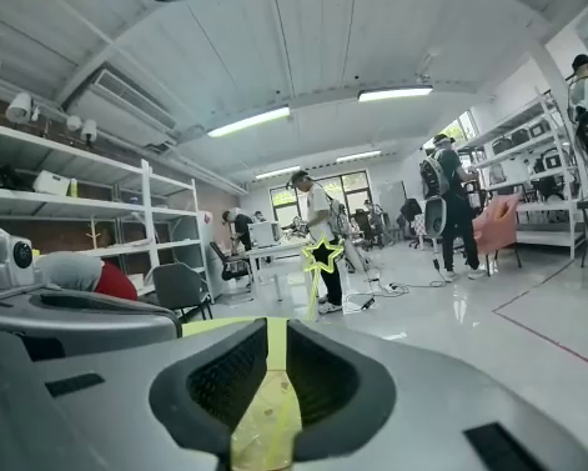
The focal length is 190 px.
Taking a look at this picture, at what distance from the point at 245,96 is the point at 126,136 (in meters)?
1.846

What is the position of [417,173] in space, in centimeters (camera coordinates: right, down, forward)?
(375.7, -182.1, 503.2)

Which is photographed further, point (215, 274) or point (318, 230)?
point (215, 274)

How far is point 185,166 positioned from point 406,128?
535.4 centimetres

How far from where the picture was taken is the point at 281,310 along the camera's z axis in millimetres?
2468

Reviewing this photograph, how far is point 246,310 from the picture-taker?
8.493 feet

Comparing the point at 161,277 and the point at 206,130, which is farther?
the point at 206,130

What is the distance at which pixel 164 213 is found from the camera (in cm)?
210.9

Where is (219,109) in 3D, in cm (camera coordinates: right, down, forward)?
(-114.4, -198.1, 243.8)

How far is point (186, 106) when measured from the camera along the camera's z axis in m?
2.132

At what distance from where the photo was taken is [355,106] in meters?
3.018

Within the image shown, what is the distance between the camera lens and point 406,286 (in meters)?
2.372

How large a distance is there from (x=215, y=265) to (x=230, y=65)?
312.3 centimetres

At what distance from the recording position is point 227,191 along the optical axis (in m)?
5.207

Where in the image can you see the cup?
(260, 435)

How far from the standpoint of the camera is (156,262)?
1787mm

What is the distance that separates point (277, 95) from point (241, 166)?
7.852 ft

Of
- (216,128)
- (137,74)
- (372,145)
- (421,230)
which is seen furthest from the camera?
(372,145)
